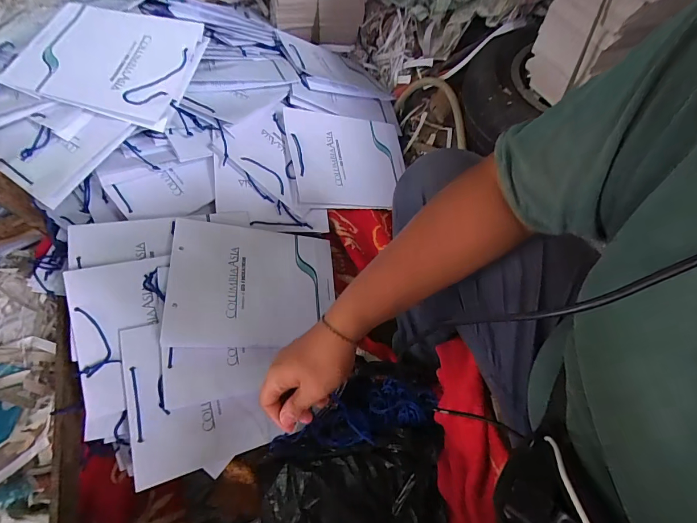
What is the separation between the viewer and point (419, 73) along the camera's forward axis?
42.68 inches

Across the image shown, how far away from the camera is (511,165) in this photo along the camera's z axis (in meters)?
0.325

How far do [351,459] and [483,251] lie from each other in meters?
0.474

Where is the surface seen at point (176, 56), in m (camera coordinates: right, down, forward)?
(-0.361, -0.431, 0.764)

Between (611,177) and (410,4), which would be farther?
(410,4)

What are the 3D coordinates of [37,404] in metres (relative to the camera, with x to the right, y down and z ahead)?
(-0.649, 0.298, 0.759)

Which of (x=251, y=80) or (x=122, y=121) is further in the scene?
(x=251, y=80)

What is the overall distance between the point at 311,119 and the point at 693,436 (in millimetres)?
879

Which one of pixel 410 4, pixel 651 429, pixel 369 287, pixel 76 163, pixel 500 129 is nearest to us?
pixel 651 429

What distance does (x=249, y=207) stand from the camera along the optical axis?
2.754 ft

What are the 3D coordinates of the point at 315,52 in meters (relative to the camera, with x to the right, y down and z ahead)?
(-0.095, -0.603, 1.051)

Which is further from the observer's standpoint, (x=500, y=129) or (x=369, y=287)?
(x=500, y=129)

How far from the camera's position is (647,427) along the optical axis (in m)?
0.235

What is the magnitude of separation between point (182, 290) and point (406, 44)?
3.151 ft

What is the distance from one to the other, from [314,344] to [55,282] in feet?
2.168

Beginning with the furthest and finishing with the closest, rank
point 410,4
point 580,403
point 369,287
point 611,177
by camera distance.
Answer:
point 410,4, point 369,287, point 580,403, point 611,177

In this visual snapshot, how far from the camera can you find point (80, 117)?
0.730 metres

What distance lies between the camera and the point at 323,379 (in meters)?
0.385

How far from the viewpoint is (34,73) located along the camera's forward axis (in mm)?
716

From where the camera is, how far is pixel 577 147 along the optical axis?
271mm

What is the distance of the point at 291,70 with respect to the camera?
943 millimetres

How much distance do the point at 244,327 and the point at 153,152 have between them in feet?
1.422

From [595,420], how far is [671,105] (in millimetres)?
221
